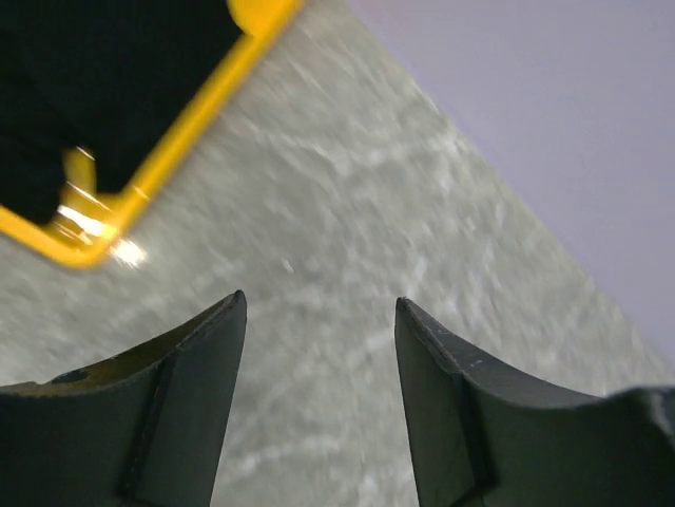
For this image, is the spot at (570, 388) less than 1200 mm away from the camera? Yes.
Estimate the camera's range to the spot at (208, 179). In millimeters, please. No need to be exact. I'd say 361 mm.
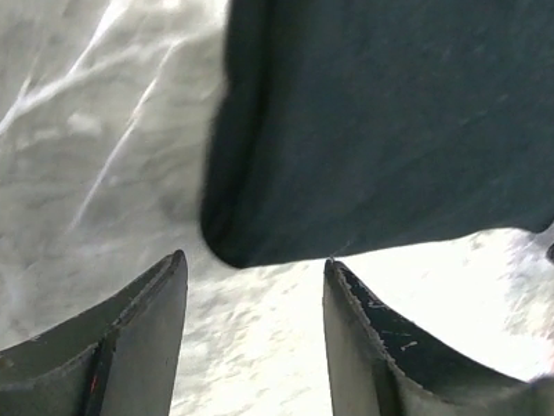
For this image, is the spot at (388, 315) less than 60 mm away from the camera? No.
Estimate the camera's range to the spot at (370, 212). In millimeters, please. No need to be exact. I'd say 219 mm.
